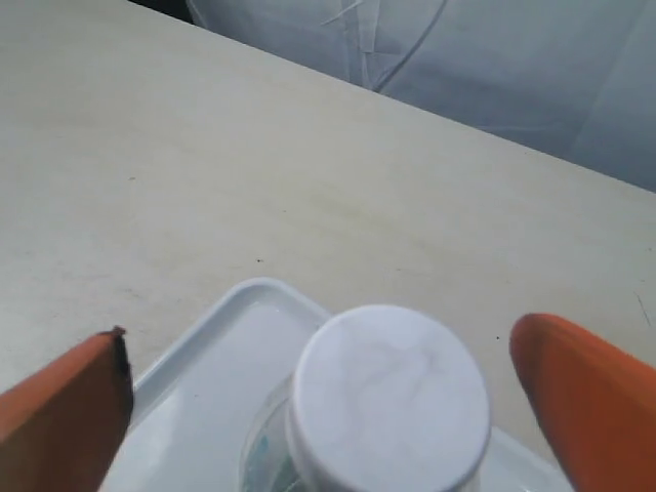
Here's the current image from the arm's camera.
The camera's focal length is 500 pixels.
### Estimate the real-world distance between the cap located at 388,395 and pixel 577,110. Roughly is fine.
0.48 metres

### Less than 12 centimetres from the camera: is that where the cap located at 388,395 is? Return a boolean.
true

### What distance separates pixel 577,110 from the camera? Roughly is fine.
0.49 metres

